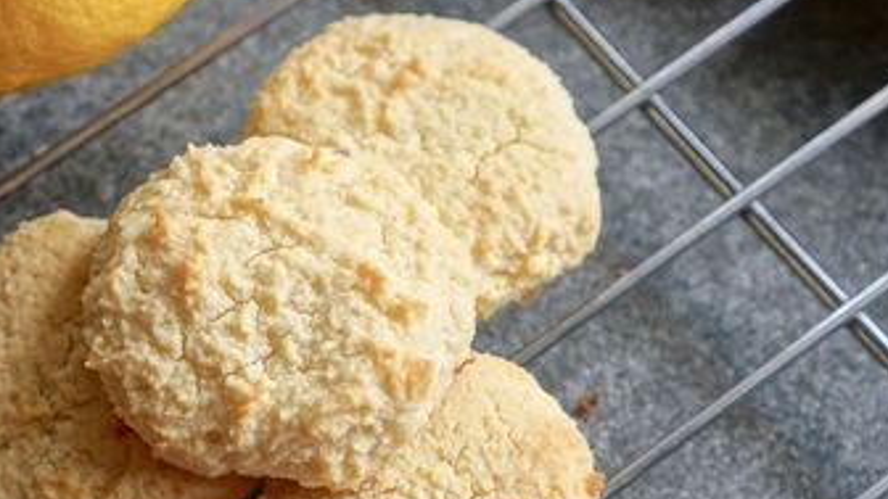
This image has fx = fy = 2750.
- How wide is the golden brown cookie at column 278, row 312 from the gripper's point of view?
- 5.3 centimetres
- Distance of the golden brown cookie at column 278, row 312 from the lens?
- 37.7 centimetres
